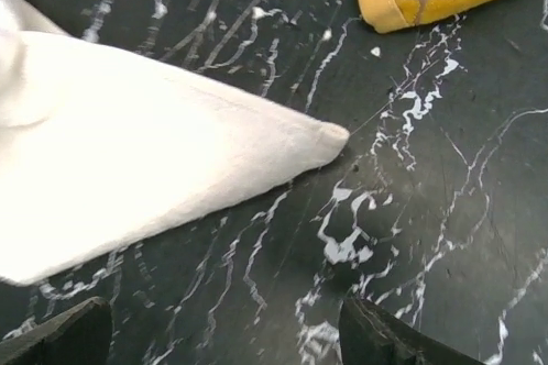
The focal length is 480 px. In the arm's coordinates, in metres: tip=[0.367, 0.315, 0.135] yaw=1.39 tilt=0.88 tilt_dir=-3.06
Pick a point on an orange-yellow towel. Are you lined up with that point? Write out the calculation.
Orange-yellow towel: at (399, 6)
Spot straight below the gripper: (292, 276)
Gap right in the image ≈ 0.055 m
Gap up in the image ≈ 0.130 m
Image right, in the arm's axes = (cos(yaw), sin(yaw)) = (cos(1.39), sin(1.39)) = (0.180, 0.984)
Image up, in the arm's axes = (-sin(yaw), cos(yaw)) = (-0.984, 0.180)
Move = gap right × image right + gap up × image up = 0.055 × (0.180, 0.984) + 0.130 × (-0.984, 0.180) = (-0.118, 0.078) m
Goal = tip + move = (0.367, 0.315) + (-0.118, 0.078) = (0.249, 0.393) m
Distance to move = √((-0.118)² + 0.078²) = 0.141 m
Lined up (within 0.02 m)? 0.141 ≥ 0.02, so no
